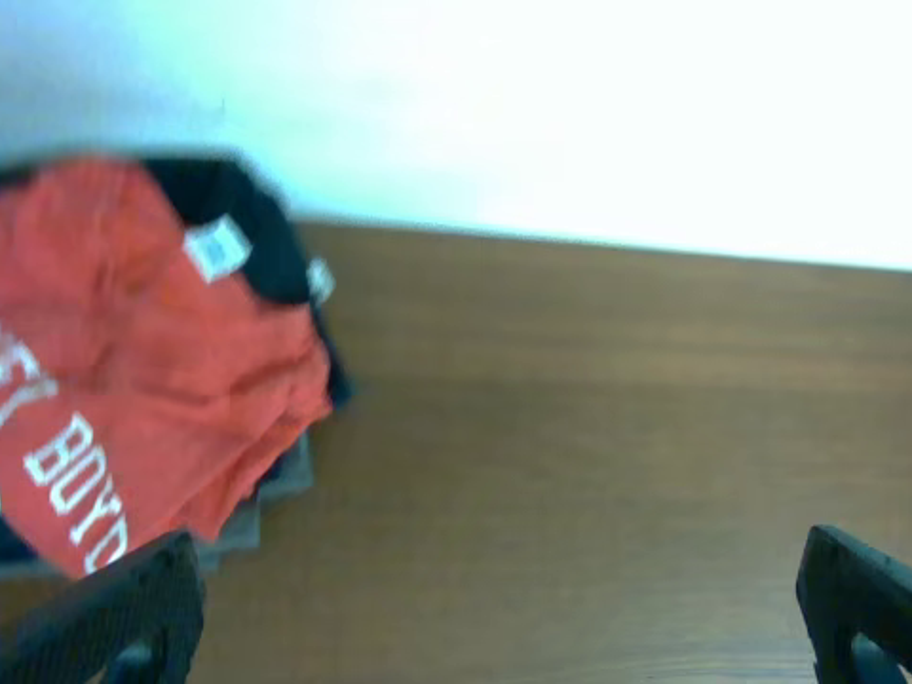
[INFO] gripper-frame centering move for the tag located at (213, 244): Left by 21.8 centimetres, then down by 6.3 centimetres.
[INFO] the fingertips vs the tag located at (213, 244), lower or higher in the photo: Lower.
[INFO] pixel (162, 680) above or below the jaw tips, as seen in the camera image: Below.
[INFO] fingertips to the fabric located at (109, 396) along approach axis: 27.1 centimetres.
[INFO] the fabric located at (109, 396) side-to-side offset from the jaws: Left by 25.7 centimetres.
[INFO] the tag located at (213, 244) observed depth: 45.9 centimetres.
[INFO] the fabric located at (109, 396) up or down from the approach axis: Down.
